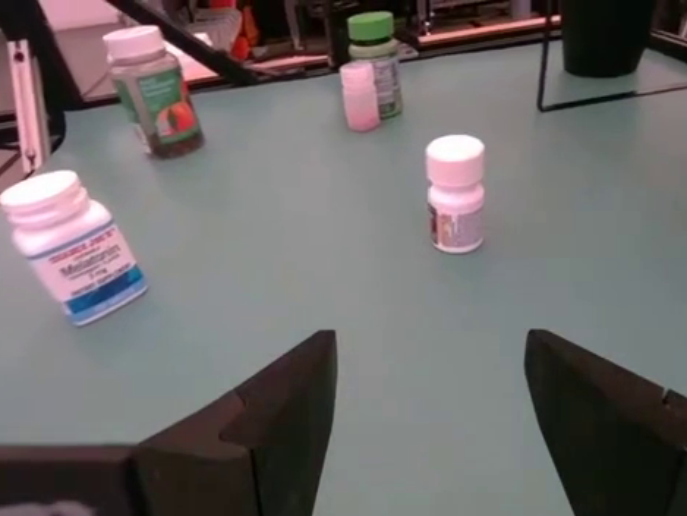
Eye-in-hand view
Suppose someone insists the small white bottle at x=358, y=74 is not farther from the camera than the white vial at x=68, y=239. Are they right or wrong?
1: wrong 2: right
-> 1
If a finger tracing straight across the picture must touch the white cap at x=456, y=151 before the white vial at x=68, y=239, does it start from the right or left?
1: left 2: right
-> 2
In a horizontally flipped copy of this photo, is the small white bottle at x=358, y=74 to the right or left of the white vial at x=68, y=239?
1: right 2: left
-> 2
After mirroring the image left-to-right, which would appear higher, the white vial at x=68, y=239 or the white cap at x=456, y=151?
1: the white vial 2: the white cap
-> 2
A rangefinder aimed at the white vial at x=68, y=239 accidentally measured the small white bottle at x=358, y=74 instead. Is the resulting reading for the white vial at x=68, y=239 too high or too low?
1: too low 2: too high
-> 2
